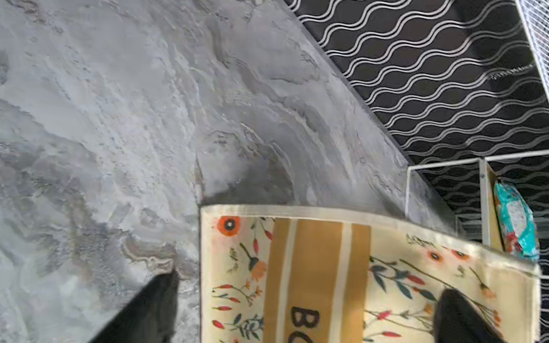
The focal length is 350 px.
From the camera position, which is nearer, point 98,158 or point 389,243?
point 389,243

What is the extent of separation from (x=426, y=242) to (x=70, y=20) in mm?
342

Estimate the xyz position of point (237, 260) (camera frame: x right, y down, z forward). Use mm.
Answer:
(-32, 75, 340)

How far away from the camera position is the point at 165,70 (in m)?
0.38

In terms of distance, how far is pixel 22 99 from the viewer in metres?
0.30

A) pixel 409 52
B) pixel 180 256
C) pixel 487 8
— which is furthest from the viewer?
pixel 409 52

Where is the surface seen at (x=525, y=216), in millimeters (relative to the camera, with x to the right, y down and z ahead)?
(481, 80, 626)

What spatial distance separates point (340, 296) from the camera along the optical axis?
0.844 feet

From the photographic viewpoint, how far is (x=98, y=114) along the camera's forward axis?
13.13 inches

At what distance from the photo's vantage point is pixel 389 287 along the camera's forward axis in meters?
0.24

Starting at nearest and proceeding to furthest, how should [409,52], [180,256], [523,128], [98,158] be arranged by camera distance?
[98,158]
[180,256]
[409,52]
[523,128]

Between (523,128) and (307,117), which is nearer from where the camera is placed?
(307,117)

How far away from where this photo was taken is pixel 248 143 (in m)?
0.45

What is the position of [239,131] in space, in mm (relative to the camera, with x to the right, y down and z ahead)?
(-42, -48, 443)

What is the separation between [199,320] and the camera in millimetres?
384

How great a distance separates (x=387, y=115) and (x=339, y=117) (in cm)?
16.8

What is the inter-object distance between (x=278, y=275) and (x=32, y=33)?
0.27m

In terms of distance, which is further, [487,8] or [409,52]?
[409,52]

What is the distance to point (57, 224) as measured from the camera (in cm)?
30.7

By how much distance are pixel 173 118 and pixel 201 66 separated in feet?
0.23

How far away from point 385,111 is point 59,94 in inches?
22.28

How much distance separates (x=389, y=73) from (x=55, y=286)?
0.55 meters

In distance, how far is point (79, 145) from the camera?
12.65 inches
